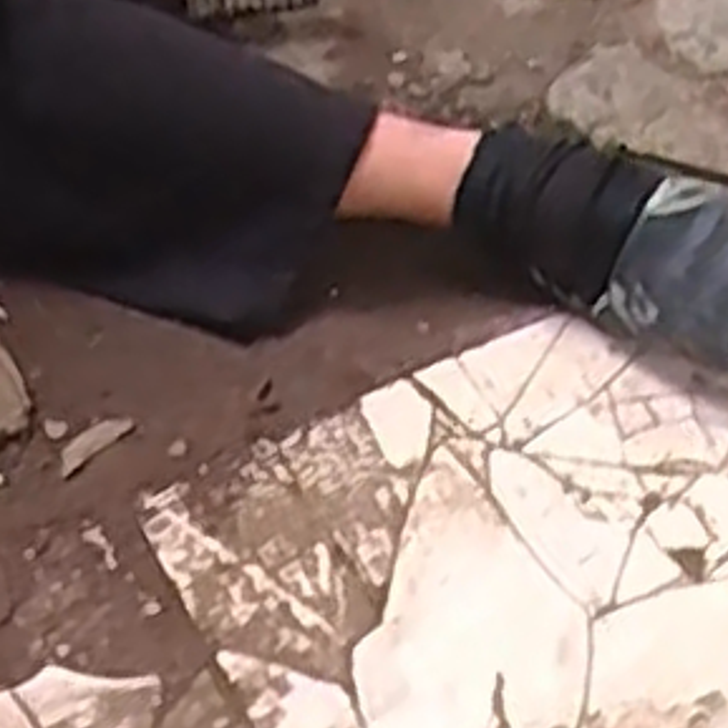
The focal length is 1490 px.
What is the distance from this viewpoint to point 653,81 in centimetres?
114.2

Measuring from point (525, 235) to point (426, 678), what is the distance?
0.987ft

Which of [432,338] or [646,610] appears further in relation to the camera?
[432,338]

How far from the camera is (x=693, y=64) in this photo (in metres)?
1.161

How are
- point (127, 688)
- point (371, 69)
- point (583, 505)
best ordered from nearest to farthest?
point (127, 688) < point (583, 505) < point (371, 69)

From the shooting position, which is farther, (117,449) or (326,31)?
(326,31)

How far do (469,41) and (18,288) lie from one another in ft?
1.377

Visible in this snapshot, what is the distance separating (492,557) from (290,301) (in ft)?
0.730

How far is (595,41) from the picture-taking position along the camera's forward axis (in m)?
1.187

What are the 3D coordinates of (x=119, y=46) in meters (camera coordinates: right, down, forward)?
(-0.157, -0.203, 0.942)

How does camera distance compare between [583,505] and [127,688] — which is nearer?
[127,688]

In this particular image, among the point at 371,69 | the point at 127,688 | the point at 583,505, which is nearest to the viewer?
the point at 127,688

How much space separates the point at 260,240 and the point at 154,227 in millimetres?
72

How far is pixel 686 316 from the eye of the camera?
94.7cm

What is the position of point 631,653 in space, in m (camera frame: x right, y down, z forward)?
(0.151, 0.163, 0.857)

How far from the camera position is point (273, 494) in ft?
3.023

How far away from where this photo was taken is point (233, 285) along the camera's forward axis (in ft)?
3.261

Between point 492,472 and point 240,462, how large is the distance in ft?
0.515

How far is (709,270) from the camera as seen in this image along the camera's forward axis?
93.1cm

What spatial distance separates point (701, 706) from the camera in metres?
0.841

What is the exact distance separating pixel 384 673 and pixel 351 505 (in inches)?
4.61

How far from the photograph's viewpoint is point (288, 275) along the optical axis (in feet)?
3.231

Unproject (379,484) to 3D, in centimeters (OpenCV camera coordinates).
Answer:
(0.9, 7.4, 92.6)
